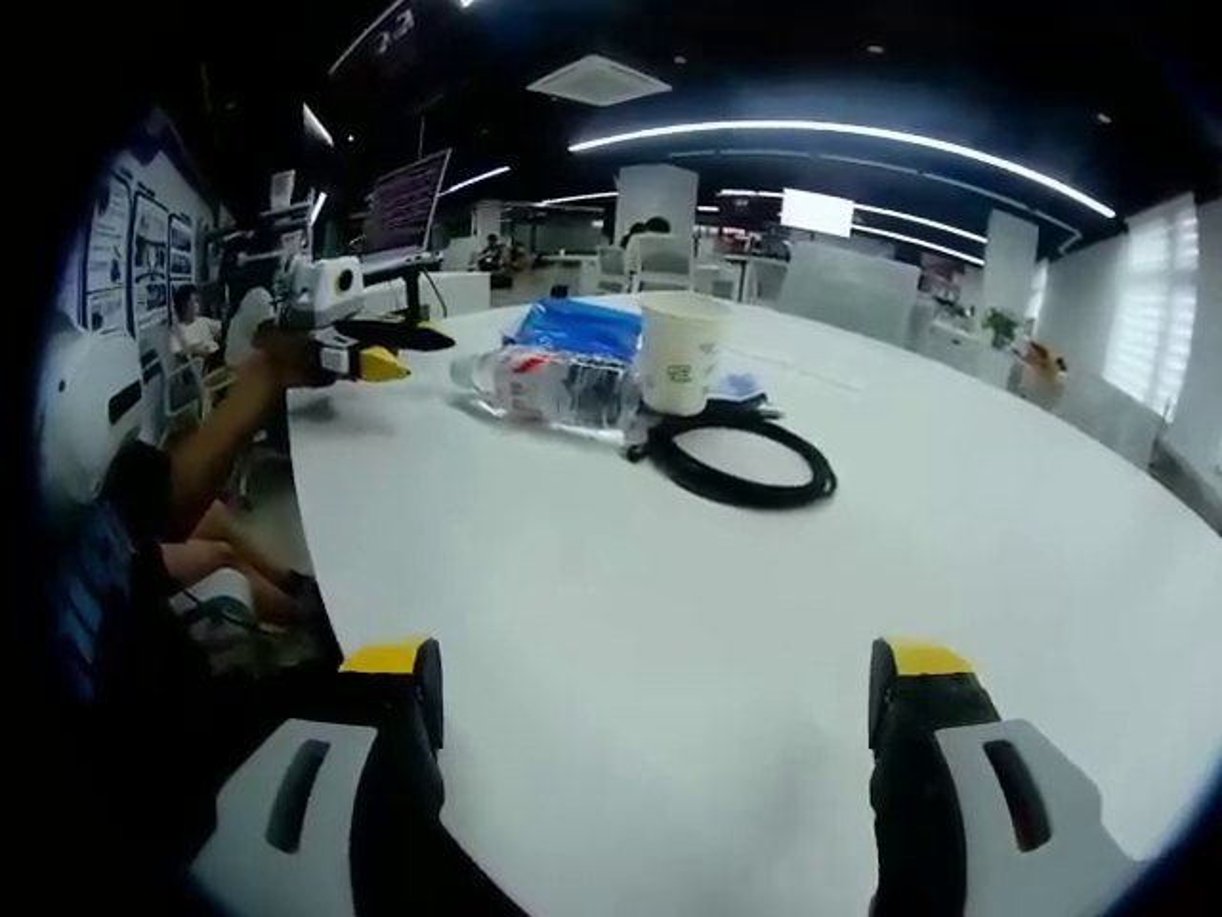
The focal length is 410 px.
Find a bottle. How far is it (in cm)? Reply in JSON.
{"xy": [524, 383], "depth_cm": 30.2}
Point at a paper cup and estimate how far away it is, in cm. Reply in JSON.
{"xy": [684, 323], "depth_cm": 26.8}
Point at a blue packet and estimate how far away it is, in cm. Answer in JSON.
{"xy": [569, 325], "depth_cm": 37.8}
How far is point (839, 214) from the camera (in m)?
2.253
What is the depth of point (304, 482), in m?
0.223
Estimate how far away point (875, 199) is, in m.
3.362
